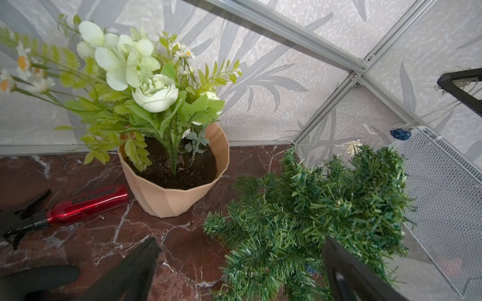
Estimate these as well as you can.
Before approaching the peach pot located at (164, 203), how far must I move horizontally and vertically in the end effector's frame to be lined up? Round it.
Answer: Left 13 centimeters, down 12 centimeters
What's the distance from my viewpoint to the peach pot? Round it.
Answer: 29 centimeters
